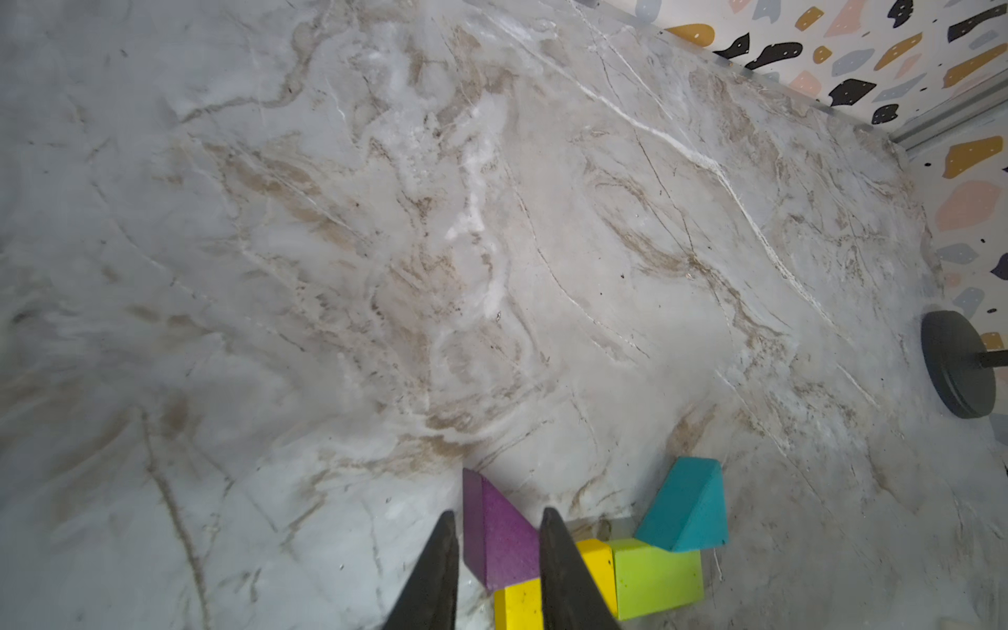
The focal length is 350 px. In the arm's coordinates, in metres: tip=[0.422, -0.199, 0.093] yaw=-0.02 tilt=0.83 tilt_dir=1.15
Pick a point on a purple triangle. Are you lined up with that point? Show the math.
Purple triangle: at (499, 534)
Going straight down, the gripper lands at: (430, 487)
Offset right in the picture: about 0.022 m
Offset up in the picture: about -0.015 m
Picture right, in the arm's axes = (cos(yaw), sin(yaw)) = (cos(-0.02), sin(-0.02)) = (1.000, -0.020)
Picture up, in the arm's axes = (-sin(yaw), cos(yaw)) = (0.020, 1.000)
Move = offset right * picture right + offset up * picture up = 0.022 * (1.000, -0.020) + (-0.015) * (0.020, 1.000) = (0.022, -0.015) m
Goal = tip + move = (0.422, -0.199) + (0.022, -0.015) = (0.444, -0.214) m
Length of the move = sqrt(0.022^2 + (-0.015)^2) = 0.027 m
Lined up (within 0.02 m)? 0.027 >= 0.02, so no
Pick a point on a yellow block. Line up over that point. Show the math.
Yellow block: at (516, 600)
Going straight down, the gripper lands at: (430, 487)
Offset right in the picture: about 0.037 m
Offset up in the picture: about -0.043 m
Picture right, in the arm's axes = (cos(yaw), sin(yaw)) = (cos(-0.02), sin(-0.02)) = (1.000, -0.020)
Picture up, in the arm's axes = (-sin(yaw), cos(yaw)) = (0.020, 1.000)
Move = offset right * picture right + offset up * picture up = 0.037 * (1.000, -0.020) + (-0.043) * (0.020, 1.000) = (0.036, -0.044) m
Goal = tip + move = (0.422, -0.199) + (0.036, -0.044) = (0.458, -0.243) m
Length of the move = sqrt(0.036^2 + (-0.044)^2) = 0.057 m
Lined up to begin with (within 0.02 m)? 0.057 >= 0.02, so no
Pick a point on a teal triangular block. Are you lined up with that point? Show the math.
Teal triangular block: at (684, 523)
Going straight down, the gripper lands at: (430, 487)
Offset right in the picture: about 0.129 m
Offset up in the picture: about -0.020 m
Picture right, in the arm's axes = (cos(yaw), sin(yaw)) = (cos(-0.02), sin(-0.02)) = (1.000, -0.020)
Picture up, in the arm's axes = (-sin(yaw), cos(yaw)) = (0.020, 1.000)
Move = offset right * picture right + offset up * picture up = 0.129 * (1.000, -0.020) + (-0.020) * (0.020, 1.000) = (0.129, -0.023) m
Goal = tip + move = (0.422, -0.199) + (0.129, -0.023) = (0.551, -0.222) m
Length of the move = sqrt(0.129^2 + (-0.023)^2) = 0.131 m
Lined up (within 0.02 m)? 0.131 >= 0.02, so no
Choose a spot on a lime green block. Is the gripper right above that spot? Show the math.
Lime green block: at (659, 578)
Going straight down, the gripper lands at: (430, 487)
Offset right in the picture: about 0.121 m
Offset up in the picture: about -0.047 m
Picture right, in the arm's axes = (cos(yaw), sin(yaw)) = (cos(-0.02), sin(-0.02)) = (1.000, -0.020)
Picture up, in the arm's axes = (-sin(yaw), cos(yaw)) = (0.020, 1.000)
Move = offset right * picture right + offset up * picture up = 0.121 * (1.000, -0.020) + (-0.047) * (0.020, 1.000) = (0.120, -0.049) m
Goal = tip + move = (0.422, -0.199) + (0.120, -0.049) = (0.542, -0.248) m
Length of the move = sqrt(0.120^2 + (-0.049)^2) = 0.130 m
Lined up (within 0.02 m)? 0.130 >= 0.02, so no
